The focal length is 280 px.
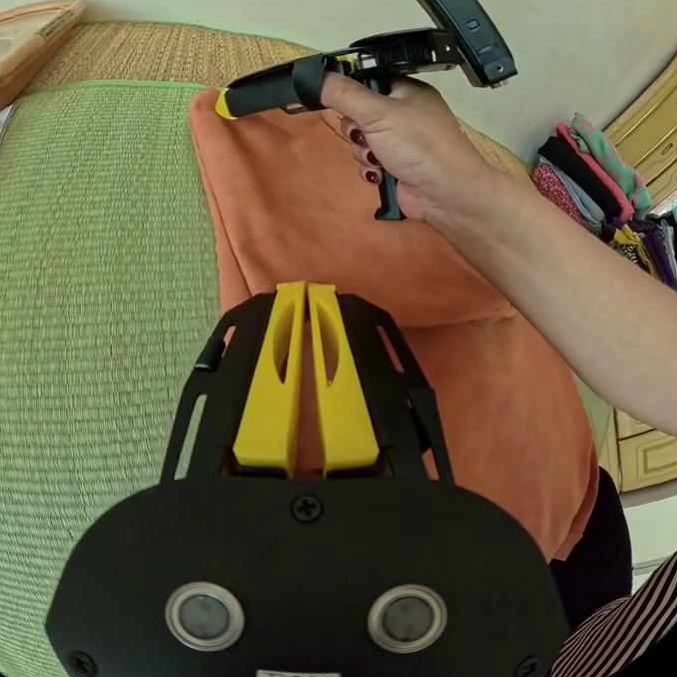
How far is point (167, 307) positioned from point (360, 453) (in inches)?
6.92

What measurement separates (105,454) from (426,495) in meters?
0.18

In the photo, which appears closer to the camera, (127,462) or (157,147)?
(127,462)

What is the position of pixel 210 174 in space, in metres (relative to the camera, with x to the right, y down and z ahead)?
(-0.112, -0.144, 0.204)

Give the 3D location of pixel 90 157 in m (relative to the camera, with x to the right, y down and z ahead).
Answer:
(-0.235, -0.165, 0.161)

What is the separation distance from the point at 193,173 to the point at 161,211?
58 mm

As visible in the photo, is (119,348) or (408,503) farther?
(119,348)

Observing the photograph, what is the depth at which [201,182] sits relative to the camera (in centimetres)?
21.7

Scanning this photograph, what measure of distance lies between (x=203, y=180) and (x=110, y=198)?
0.291ft

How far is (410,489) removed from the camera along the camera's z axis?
2.25 inches

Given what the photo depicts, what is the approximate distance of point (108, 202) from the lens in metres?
0.17

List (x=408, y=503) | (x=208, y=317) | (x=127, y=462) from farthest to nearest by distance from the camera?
1. (x=208, y=317)
2. (x=127, y=462)
3. (x=408, y=503)

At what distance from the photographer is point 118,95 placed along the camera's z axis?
182mm

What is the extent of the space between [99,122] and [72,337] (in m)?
0.24

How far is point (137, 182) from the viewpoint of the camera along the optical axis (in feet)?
0.60

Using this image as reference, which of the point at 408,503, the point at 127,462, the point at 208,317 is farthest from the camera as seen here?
the point at 208,317

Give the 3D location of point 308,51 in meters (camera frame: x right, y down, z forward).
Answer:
(-0.048, -0.642, 0.418)

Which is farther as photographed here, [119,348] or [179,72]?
[179,72]

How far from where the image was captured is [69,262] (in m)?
0.14

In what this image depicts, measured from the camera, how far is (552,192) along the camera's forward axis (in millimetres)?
897

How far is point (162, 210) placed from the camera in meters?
0.19

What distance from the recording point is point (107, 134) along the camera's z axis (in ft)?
0.57

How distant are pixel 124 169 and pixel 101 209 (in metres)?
0.05
